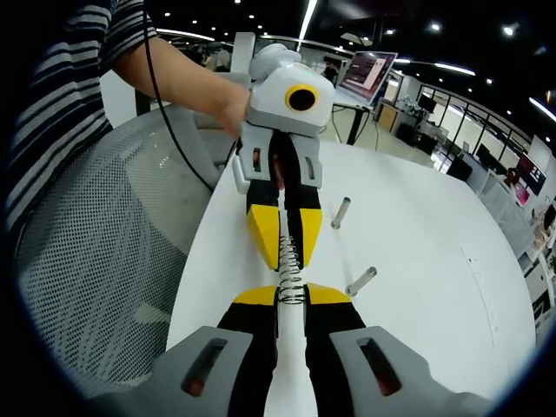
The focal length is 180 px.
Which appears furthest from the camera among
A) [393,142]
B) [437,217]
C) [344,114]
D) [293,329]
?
[344,114]

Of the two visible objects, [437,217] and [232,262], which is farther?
[437,217]

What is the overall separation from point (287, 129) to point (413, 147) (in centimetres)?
544.7

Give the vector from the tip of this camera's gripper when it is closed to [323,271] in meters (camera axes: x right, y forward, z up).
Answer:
(0.046, 0.107, -0.027)

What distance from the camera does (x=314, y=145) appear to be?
18.0cm

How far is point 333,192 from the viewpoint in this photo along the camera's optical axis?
0.375 metres

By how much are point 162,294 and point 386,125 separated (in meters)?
5.625

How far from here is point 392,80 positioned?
13.483ft

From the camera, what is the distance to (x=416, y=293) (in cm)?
21.1

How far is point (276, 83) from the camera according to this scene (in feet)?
0.407

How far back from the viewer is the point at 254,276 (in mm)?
214

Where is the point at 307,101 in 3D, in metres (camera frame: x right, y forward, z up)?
(0.018, 0.137, 0.088)

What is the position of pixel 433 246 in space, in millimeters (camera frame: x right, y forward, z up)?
(316, 294, -87)

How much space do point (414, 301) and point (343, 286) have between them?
0.418ft

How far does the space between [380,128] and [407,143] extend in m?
0.913

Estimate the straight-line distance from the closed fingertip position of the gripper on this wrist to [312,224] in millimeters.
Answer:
53

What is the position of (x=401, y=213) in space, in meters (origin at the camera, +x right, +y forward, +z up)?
(0.262, 0.360, -0.018)

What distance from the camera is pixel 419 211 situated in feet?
1.241

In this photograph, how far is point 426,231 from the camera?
32.5 centimetres

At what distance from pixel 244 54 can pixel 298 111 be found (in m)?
6.078

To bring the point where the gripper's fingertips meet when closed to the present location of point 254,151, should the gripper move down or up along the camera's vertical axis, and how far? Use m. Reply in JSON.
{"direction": "up", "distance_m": 0.109}

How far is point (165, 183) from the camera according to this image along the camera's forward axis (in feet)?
0.746

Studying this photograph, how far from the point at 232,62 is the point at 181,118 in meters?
5.846

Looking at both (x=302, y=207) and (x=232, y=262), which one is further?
(x=232, y=262)

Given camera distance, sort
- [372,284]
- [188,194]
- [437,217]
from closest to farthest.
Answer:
[372,284]
[188,194]
[437,217]

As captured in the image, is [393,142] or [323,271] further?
[393,142]

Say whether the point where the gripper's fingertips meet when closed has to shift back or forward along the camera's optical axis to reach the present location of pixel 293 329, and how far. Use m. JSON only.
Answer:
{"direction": "forward", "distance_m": 0.044}
